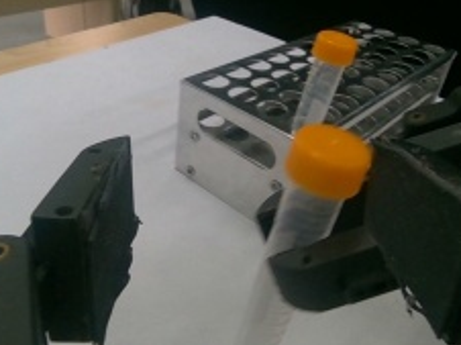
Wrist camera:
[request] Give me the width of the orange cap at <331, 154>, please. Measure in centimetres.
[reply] 1.9 cm
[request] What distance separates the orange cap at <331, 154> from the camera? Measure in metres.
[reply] 0.110 m
